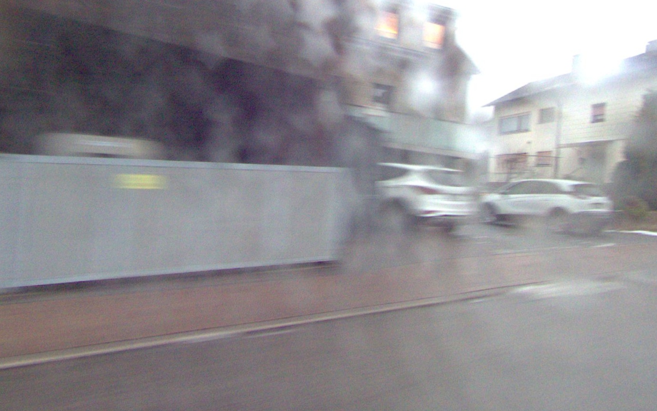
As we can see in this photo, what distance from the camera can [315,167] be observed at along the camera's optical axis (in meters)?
8.21

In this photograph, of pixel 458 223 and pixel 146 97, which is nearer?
pixel 458 223

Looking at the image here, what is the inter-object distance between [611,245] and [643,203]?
701 cm

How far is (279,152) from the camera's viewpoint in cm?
1035

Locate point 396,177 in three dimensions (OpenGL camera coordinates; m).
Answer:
(1.69, 0.68, -11.97)

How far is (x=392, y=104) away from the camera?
19.2 m

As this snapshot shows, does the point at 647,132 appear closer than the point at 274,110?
No

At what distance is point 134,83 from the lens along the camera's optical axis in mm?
11087

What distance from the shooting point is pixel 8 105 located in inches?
219

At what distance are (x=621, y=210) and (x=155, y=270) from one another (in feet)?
52.6

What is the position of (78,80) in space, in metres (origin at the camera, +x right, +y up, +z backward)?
(-5.86, 2.80, -10.45)

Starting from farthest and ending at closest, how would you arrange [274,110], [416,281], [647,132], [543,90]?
1. [543,90]
2. [647,132]
3. [274,110]
4. [416,281]

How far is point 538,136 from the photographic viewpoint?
31.7m

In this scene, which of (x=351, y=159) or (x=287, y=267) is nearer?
(x=287, y=267)

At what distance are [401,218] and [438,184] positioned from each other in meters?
1.15

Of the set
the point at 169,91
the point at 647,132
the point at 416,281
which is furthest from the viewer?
the point at 647,132

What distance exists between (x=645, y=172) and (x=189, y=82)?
1618 centimetres

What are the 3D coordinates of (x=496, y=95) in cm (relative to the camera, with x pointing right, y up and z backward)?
(1200, 763, -3503)

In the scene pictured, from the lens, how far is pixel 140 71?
967 cm

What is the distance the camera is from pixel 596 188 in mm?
14577

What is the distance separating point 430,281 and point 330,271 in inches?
62.7

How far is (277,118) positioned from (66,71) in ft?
16.2

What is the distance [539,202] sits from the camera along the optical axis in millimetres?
15100
